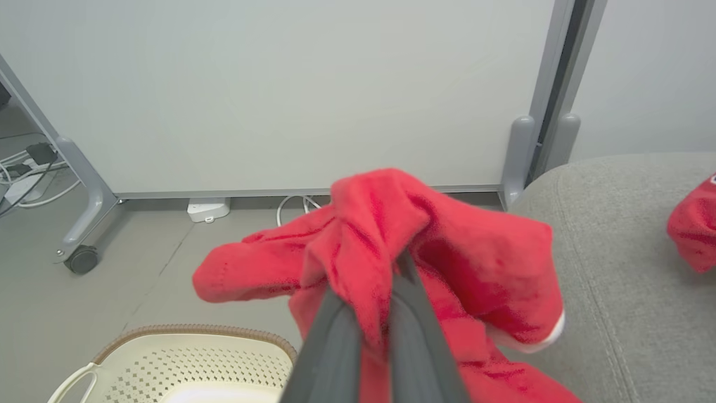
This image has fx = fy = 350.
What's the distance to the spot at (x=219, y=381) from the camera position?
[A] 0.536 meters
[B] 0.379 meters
A
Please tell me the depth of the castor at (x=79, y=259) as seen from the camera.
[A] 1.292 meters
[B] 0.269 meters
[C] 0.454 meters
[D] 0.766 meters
D
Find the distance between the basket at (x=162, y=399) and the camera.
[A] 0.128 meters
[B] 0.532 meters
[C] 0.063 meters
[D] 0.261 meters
B
